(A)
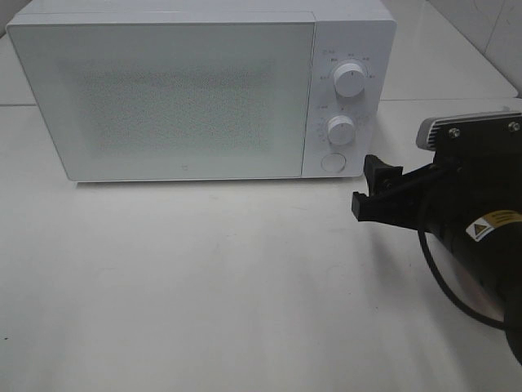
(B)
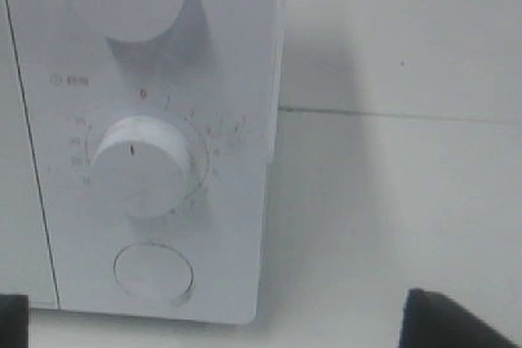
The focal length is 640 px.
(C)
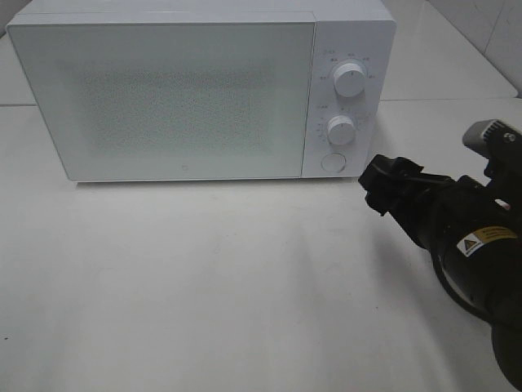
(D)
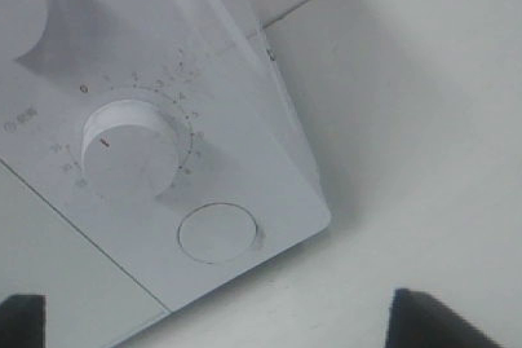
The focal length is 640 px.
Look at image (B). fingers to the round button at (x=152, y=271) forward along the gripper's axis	0.150 m
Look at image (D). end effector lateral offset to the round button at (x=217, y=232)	Right: 0.005 m
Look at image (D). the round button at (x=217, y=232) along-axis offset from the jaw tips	0.156 m
